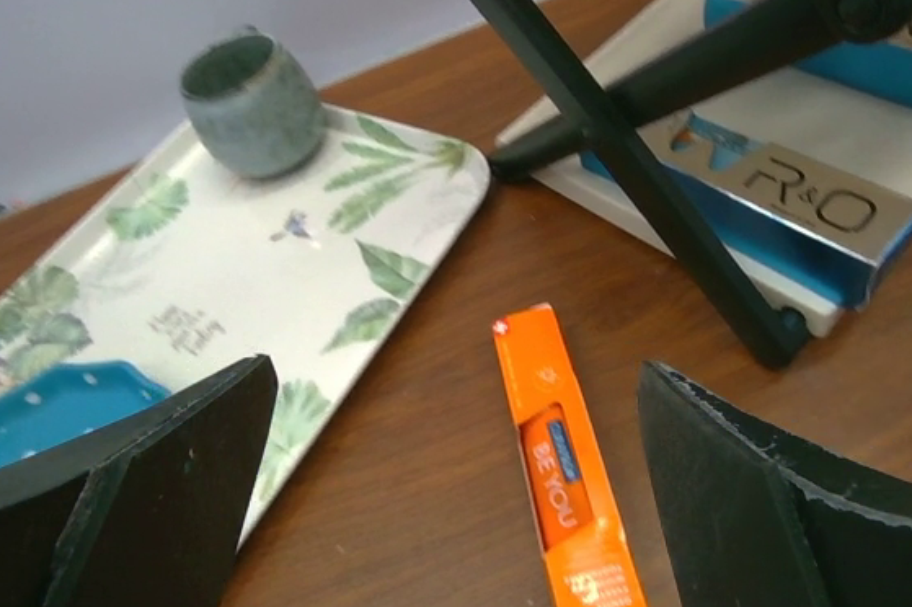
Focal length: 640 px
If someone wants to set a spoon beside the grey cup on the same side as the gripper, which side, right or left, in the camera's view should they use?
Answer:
right
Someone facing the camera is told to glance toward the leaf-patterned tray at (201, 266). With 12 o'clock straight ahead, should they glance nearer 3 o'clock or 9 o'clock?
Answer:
3 o'clock
